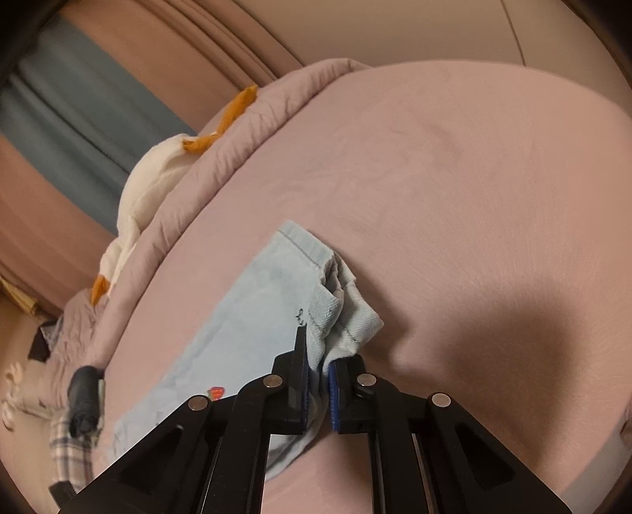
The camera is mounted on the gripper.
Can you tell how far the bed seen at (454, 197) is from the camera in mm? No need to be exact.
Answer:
148 mm.
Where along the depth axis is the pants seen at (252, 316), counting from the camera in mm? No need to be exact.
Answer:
198 mm.
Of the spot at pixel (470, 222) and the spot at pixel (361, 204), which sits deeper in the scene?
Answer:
The spot at pixel (361, 204).
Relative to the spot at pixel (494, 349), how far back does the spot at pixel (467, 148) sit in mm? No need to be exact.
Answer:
63 mm.
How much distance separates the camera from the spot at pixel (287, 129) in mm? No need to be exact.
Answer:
446 mm.
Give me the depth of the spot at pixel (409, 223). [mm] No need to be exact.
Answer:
162 mm.
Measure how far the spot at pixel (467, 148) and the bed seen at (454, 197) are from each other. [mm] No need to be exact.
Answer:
59 mm.
